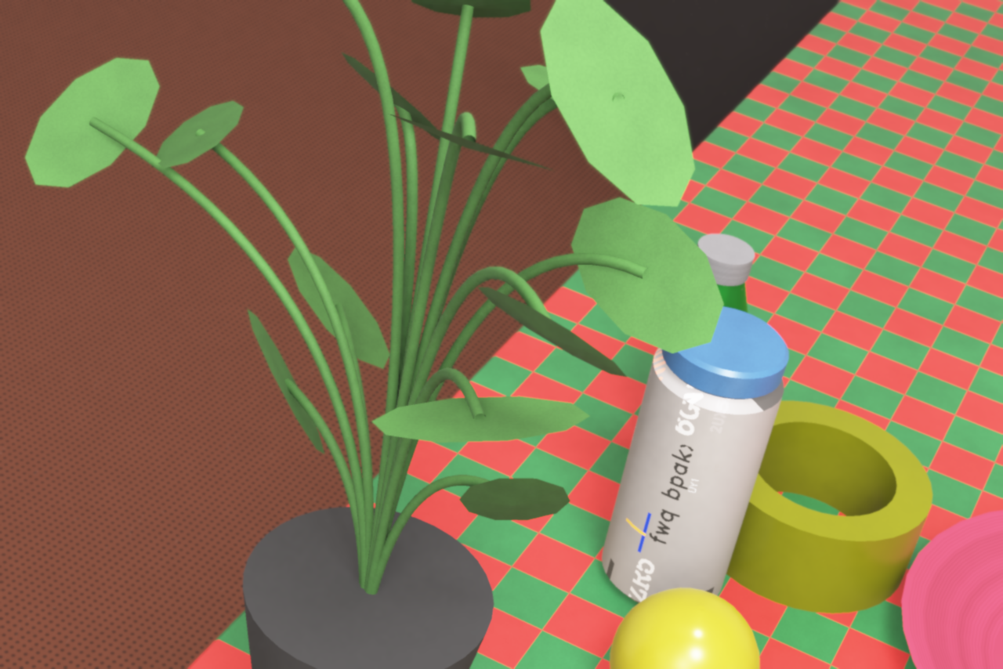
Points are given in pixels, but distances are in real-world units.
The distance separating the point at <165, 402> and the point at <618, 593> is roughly 137.1 cm.
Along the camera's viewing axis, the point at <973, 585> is 91.1 cm out.
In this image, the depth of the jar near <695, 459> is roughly 81.4 cm.
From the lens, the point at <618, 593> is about 87.7 cm away.
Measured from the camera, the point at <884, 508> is 89.0 cm away.
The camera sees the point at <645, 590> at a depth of 86.1 cm.
